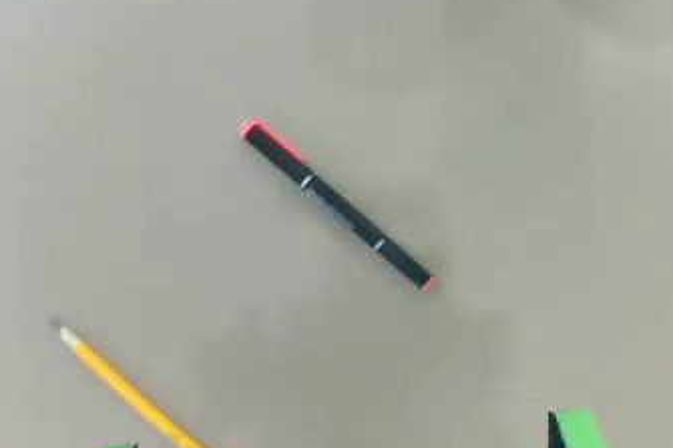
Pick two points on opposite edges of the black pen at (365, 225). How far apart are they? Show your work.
Physical size ≈ 13.7 cm
Edges: (244, 122), (433, 284)
Size in the image = √((433 - 244)² + (284 - 122)²) = 249 px
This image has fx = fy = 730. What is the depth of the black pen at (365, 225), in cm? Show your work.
Distance from the camera = focal length × physical size / size in the image = 730 × 13.7 / 249 = 40.2 cm
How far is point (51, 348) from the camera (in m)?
0.41
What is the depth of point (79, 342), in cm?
40.8
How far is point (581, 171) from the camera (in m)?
0.39
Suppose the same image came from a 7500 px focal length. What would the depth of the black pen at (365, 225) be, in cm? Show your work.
Distance from the camera = focal length × physical size / size in the image = 7500 × 13.7 / 249 = 412.7 cm
